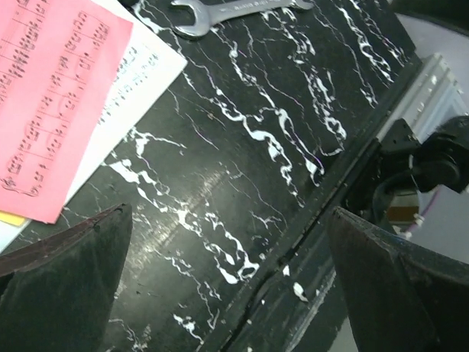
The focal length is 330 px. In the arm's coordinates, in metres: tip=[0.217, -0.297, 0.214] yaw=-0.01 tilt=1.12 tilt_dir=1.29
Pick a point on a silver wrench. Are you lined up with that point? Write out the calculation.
Silver wrench: at (213, 14)
Where the gripper would land if lowered straight down: (130, 221)
Error right in the picture ≈ 0.080 m
Error up in the picture ≈ 0.242 m
Picture right, in the arm's axes = (cos(yaw), sin(yaw)) = (cos(-0.01), sin(-0.01)) = (1.000, -0.010)
Picture up, in the arm's axes = (-sin(yaw), cos(yaw)) = (0.010, 1.000)
Move = error right × picture right + error up × picture up = 0.080 × (1.000, -0.010) + 0.242 × (0.010, 1.000) = (0.082, 0.241) m
Goal = tip + move = (0.217, -0.297) + (0.082, 0.241) = (0.299, -0.056) m
Length of the move = √(0.082² + 0.241²) = 0.255 m
Lined up (within 0.02 m)? 0.255 ≥ 0.02, so no
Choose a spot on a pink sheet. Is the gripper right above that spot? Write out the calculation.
Pink sheet: at (19, 46)
Where the gripper would land if lowered straight down: (130, 221)
Error right in the picture ≈ -0.107 m
Error up in the picture ≈ 0.151 m
Picture right, in the arm's axes = (cos(yaw), sin(yaw)) = (cos(-0.01), sin(-0.01)) = (1.000, -0.010)
Picture up, in the arm's axes = (-sin(yaw), cos(yaw)) = (0.010, 1.000)
Move = error right × picture right + error up × picture up = -0.107 × (1.000, -0.010) + 0.151 × (0.010, 1.000) = (-0.105, 0.152) m
Goal = tip + move = (0.217, -0.297) + (-0.105, 0.152) = (0.112, -0.145) m
Length of the move = √((-0.105)² + 0.152²) = 0.185 m
Lined up (within 0.02 m)? 0.185 ≥ 0.02, so no
